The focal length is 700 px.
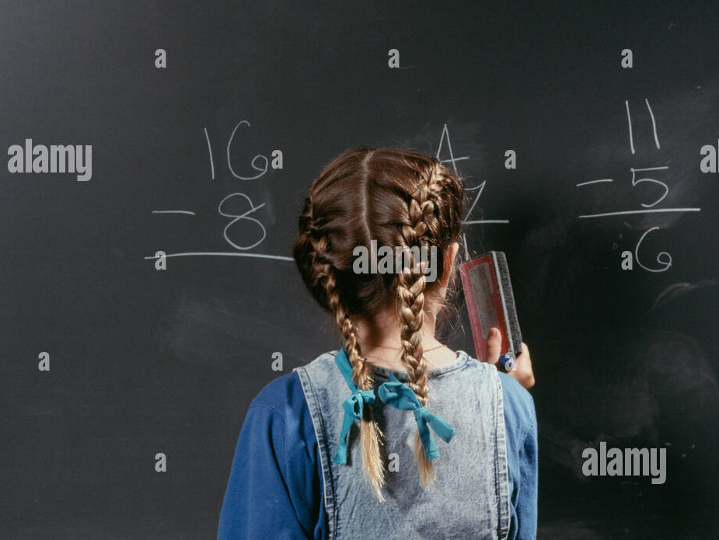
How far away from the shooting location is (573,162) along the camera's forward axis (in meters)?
1.25

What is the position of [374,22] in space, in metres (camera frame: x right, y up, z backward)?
(0.03, 0.44, -1.26)

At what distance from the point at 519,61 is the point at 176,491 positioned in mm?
985

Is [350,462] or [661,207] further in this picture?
[661,207]

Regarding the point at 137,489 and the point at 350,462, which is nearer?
the point at 350,462

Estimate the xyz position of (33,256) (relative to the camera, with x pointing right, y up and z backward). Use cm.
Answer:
(-57, 2, -126)

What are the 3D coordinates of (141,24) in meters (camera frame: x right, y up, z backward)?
(-0.38, 0.43, -1.27)

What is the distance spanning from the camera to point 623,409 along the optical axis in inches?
48.9

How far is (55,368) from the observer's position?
1.25 metres

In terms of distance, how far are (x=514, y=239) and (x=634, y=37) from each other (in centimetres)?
43

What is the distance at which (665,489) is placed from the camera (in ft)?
4.06

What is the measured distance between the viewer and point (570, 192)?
1.26 metres

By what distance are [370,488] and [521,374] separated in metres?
0.40

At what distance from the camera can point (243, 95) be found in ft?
4.13

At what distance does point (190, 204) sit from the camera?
126cm

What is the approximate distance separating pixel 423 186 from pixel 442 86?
0.45 metres

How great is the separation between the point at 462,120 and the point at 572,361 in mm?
480

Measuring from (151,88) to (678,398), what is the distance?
1.10m

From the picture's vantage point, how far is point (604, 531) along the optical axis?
1.23 metres

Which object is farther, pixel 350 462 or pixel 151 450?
pixel 151 450

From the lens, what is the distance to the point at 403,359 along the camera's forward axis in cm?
85
